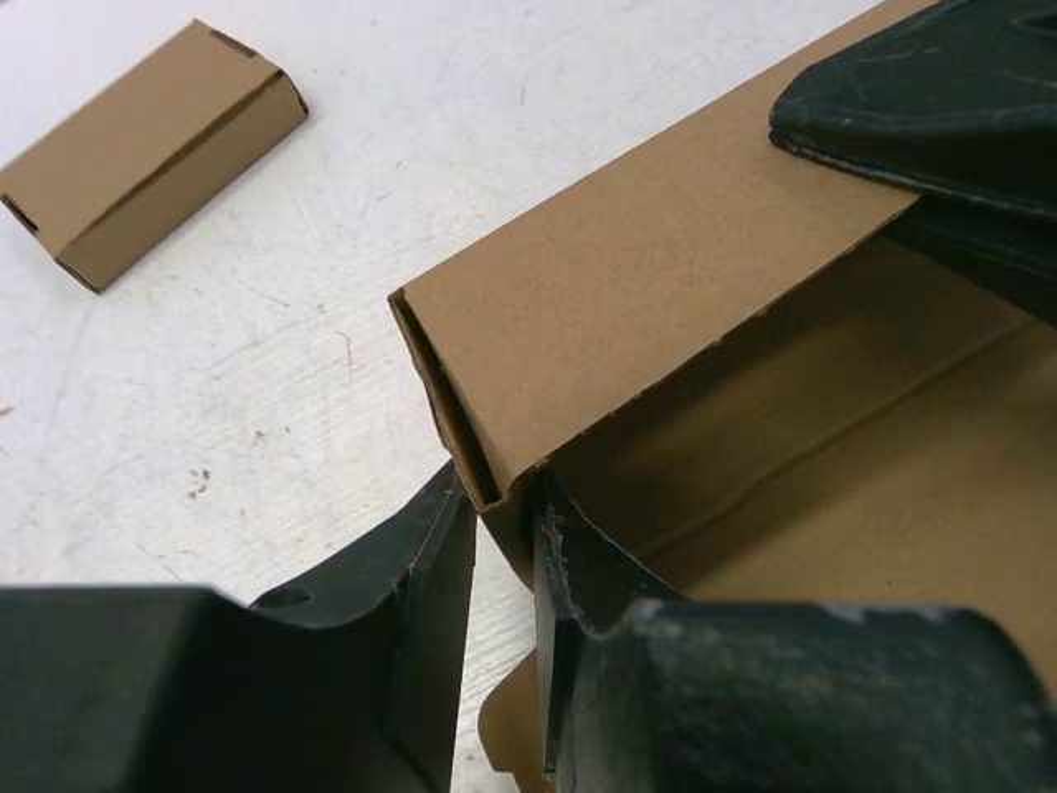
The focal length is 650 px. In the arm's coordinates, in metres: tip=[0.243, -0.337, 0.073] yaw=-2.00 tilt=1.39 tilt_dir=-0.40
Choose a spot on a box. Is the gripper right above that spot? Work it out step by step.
Box: at (126, 169)
Spot straight below the gripper: (503, 478)
Error right in the image ≈ -0.183 m
Error up in the image ≈ 0.169 m
Image right, in the arm's axes = (cos(yaw), sin(yaw)) = (cos(-2.00), sin(-2.00)) = (-0.416, -0.909)
Image up, in the arm's axes = (-sin(yaw), cos(yaw)) = (0.909, -0.416)
Move = error right × image right + error up × image up = -0.183 × (-0.416, -0.909) + 0.169 × (0.909, -0.416) = (0.230, 0.096) m
Target = tip + move = (0.243, -0.337) + (0.230, 0.096) = (0.473, -0.241) m
Distance to move = √(0.230² + 0.096²) = 0.249 m
Lined up (within 0.02 m)? 0.249 ≥ 0.02, so no
